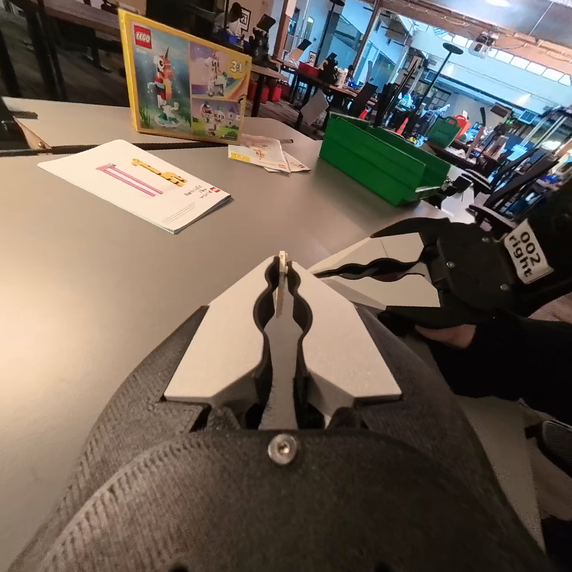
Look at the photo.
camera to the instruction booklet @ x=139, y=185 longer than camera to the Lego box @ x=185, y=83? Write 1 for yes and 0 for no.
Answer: 0
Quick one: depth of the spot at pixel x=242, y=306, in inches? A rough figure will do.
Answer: 4 in
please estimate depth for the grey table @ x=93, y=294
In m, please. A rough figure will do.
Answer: 0.19 m
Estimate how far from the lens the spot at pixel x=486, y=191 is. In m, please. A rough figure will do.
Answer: 1.87 m
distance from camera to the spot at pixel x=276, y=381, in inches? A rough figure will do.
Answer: 7 in
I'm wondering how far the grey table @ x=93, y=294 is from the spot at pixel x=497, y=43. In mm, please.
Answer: 7421 mm
